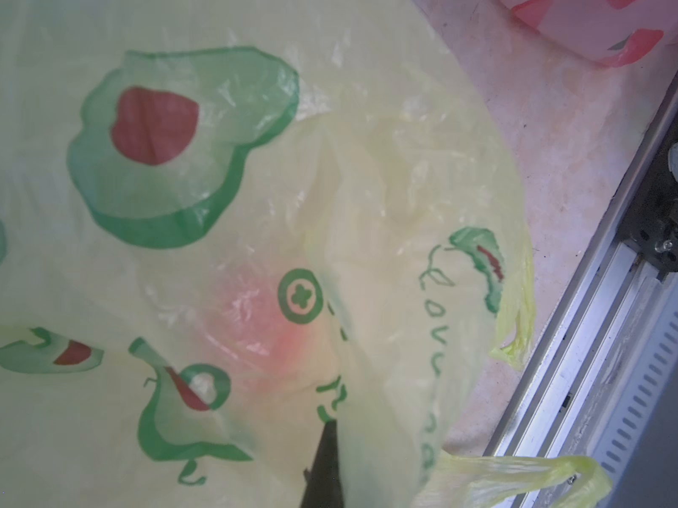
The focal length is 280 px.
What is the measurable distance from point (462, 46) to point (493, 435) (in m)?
0.32

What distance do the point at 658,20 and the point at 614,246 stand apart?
0.554ft

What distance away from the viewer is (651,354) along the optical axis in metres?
0.28

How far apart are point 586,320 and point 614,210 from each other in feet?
0.34

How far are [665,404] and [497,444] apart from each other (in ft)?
0.60

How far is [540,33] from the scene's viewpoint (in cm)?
27.2

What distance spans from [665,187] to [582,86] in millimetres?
120

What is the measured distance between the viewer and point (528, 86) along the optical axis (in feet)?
0.88

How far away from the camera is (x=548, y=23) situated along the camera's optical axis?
249 millimetres

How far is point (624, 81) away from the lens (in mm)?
287

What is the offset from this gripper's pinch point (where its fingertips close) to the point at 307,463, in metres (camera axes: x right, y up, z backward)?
(-0.017, -0.066, -0.076)

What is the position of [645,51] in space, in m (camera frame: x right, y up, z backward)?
(0.267, 0.166, -0.263)

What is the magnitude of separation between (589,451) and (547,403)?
0.201 feet

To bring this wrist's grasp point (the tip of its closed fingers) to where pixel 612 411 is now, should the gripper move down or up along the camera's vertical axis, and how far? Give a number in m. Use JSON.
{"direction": "down", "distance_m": 0.086}

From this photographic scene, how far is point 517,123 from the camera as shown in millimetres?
266

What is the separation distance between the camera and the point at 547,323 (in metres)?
0.27

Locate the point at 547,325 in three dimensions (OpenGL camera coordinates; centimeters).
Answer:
(19.3, -6.2, -26.6)

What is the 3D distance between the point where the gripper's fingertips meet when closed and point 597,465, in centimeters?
31.1

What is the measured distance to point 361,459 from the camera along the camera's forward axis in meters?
0.07

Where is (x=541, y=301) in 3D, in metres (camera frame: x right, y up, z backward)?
(0.187, -0.041, -0.265)

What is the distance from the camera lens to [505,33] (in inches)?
10.49

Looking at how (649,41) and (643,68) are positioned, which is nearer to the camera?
(649,41)
